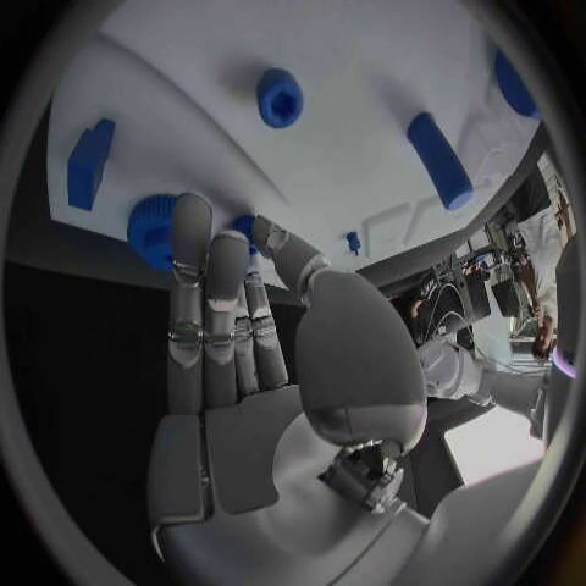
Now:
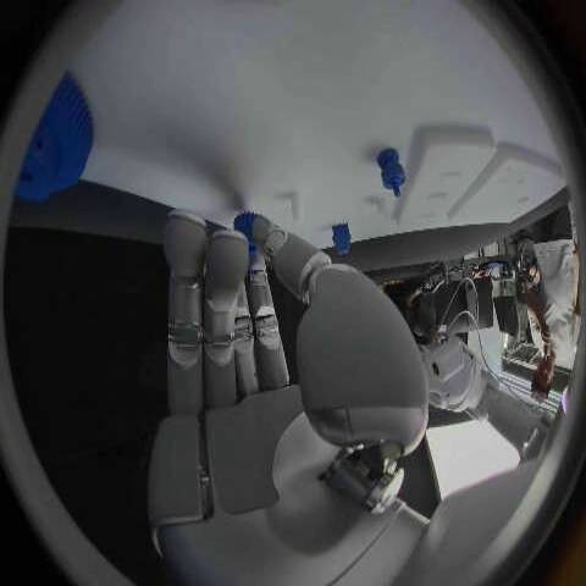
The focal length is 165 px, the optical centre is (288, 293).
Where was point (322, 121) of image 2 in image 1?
[316, 231]
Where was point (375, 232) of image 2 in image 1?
[357, 267]
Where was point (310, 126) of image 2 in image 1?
[310, 234]
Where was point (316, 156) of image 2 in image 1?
[313, 243]
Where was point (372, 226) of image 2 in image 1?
[353, 264]
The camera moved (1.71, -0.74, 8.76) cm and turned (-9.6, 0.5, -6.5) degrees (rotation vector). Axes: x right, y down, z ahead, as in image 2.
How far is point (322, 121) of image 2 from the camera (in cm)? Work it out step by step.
Match in image 1: (316, 231)
Lens distortion: too large to triangulate
Depth by eye ≈ 5.9 cm
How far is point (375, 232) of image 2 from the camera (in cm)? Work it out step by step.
Match in image 1: (357, 267)
Lens distortion: too large to triangulate
Depth by eye ≈ 19.7 cm
